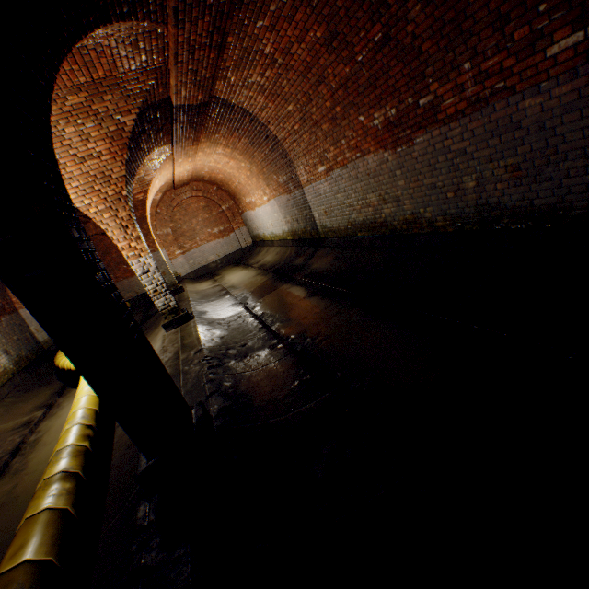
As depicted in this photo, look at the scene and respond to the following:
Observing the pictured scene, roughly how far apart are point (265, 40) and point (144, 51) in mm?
1881

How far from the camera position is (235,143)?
30.9 ft

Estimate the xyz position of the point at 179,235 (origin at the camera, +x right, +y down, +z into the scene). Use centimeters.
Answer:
(-630, -327, 1620)

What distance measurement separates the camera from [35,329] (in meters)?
10.5

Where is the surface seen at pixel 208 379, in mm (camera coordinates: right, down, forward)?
(-1165, 1152, 3986)

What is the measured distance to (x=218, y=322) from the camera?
22.9 feet

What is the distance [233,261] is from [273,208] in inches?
259

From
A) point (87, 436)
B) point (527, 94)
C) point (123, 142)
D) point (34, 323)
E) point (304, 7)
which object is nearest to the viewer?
point (527, 94)

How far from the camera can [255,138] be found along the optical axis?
859cm

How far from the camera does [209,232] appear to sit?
16750mm

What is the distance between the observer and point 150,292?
6848mm

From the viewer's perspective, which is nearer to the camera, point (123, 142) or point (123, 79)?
point (123, 79)

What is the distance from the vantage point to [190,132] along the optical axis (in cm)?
791

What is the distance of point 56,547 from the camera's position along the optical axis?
222 cm

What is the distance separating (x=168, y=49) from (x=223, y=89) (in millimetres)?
2067

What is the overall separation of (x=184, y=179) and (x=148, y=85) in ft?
30.1

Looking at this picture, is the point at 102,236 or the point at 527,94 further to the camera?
the point at 102,236

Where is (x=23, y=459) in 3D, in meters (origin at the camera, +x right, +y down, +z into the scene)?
(-4.66, 2.84, 5.07)

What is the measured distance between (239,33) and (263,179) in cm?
625

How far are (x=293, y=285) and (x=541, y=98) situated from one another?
19.9 feet

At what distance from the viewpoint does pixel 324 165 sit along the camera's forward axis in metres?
7.11

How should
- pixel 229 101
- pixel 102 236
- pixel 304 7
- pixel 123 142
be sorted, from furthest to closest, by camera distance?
pixel 102 236
pixel 229 101
pixel 123 142
pixel 304 7
